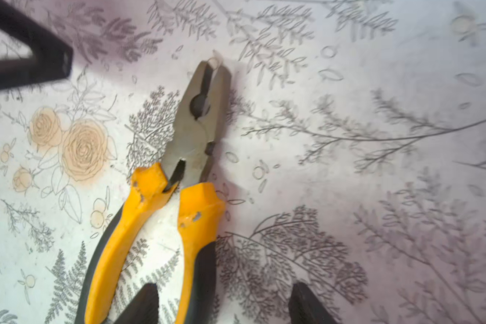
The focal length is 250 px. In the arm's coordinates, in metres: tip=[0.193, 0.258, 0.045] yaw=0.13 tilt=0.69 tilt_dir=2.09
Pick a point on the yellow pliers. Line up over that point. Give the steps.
Yellow pliers: pixel (185, 162)
Where the gripper would land: (242, 272)
Gap right in the picture ~ -0.026 m
Gap up in the picture ~ 0.053 m
Picture right, in the arm's axes = (cos(yaw), sin(yaw)) = (cos(0.13), sin(0.13)) = (0.992, 0.130)
Picture up, in the arm's axes = (-sin(yaw), cos(yaw)) = (-0.130, 0.992)
Move = gap right * picture right + gap up * picture up = -0.026 * (0.992, 0.130) + 0.053 * (-0.130, 0.992) = (-0.033, 0.049) m
Goal = tip + move = (0.193, 0.258) + (-0.033, 0.049) = (0.160, 0.307) m
Length of the move = sqrt((-0.033)**2 + 0.049**2) = 0.059 m
Lined up already (within 0.02 m)? 0.059 >= 0.02, so no
